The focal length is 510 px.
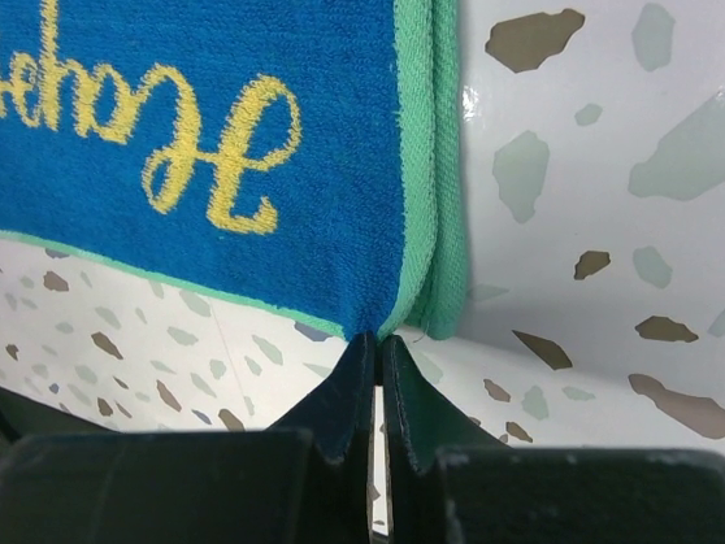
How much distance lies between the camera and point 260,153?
0.461ft

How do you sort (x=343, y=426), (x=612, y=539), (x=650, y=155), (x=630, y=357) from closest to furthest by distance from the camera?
(x=612, y=539) → (x=343, y=426) → (x=650, y=155) → (x=630, y=357)

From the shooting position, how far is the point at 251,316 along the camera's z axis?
0.635 feet

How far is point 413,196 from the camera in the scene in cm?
12.5

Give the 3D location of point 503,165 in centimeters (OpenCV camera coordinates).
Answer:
(3.3, -2.5, 11.9)

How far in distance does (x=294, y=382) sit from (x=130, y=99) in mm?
115

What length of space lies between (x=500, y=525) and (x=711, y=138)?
0.099 metres

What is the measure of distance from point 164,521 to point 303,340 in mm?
158

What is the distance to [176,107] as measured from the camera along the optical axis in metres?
0.146

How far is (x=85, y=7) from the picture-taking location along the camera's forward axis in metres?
0.142

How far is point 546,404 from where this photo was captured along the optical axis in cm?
15.1

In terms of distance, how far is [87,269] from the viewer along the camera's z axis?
0.230 metres

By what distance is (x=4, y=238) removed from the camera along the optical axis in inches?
9.09

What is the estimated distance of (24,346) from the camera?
0.313m

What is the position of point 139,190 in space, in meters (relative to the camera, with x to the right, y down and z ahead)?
(-0.073, -0.027, 0.172)

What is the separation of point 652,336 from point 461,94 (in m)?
0.076

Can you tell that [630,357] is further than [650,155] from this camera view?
Yes

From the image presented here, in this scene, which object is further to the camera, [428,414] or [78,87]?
[78,87]

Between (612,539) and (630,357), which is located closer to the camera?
(612,539)

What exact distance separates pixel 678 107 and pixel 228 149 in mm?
110

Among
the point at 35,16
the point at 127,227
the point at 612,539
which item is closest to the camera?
the point at 612,539

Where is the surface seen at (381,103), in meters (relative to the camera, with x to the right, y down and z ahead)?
(0.004, -0.038, 0.117)
